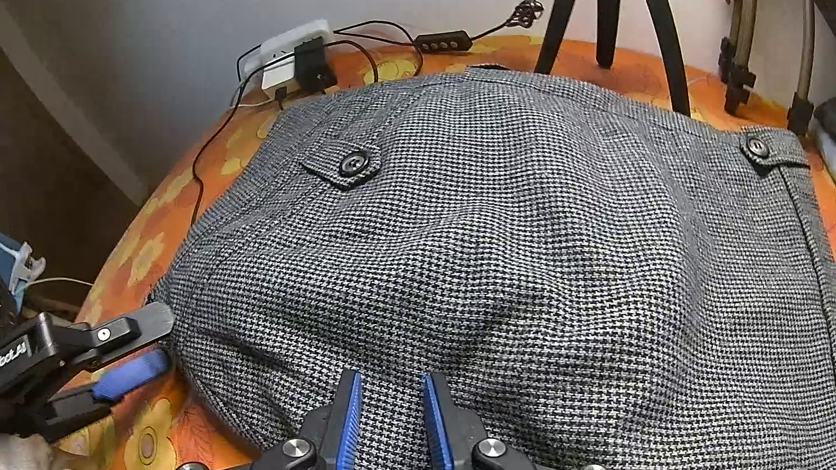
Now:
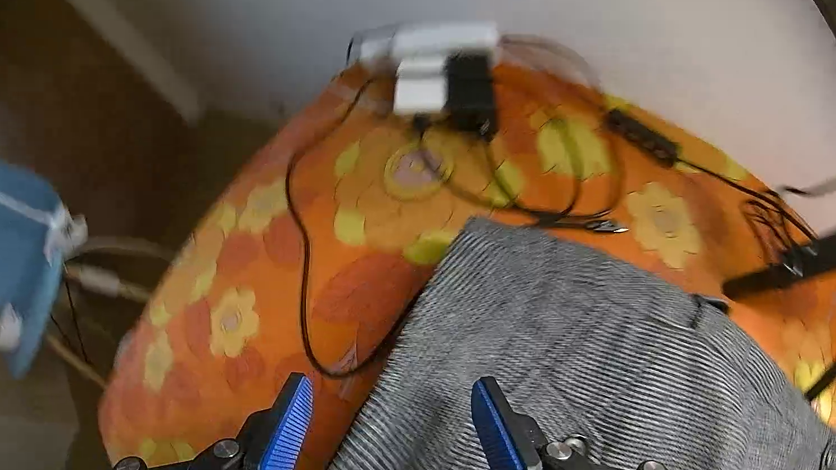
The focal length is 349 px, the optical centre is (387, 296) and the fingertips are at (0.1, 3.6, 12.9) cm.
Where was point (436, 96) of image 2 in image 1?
[289, 72]
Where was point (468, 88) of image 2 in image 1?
[308, 56]
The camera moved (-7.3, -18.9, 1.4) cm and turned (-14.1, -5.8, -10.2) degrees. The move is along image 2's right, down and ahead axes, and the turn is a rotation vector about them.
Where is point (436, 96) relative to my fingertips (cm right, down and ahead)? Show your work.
In image 1: (289, 72)
Lens distortion: too large to triangulate
Depth ≈ 25.6 cm
Right of the camera ≈ 4.1 cm
Down from the camera ≈ -16.7 cm
From the fingertips = (right, down, depth) − fingertips = (4.1, -16.7, 25.6) − (0.1, 3.6, 12.9) = (4.0, -20.3, 12.7) cm
Between the fingers? no
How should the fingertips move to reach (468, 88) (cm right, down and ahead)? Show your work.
In image 1: (308, 56)
Lens distortion: too large to triangulate
Depth ≈ 24.5 cm
Right of the camera ≈ 6.7 cm
Down from the camera ≈ -17.1 cm
From the fingertips = (right, down, depth) − fingertips = (6.7, -17.1, 24.5) − (0.1, 3.6, 12.9) = (6.6, -20.7, 11.6) cm
Between the fingers? no
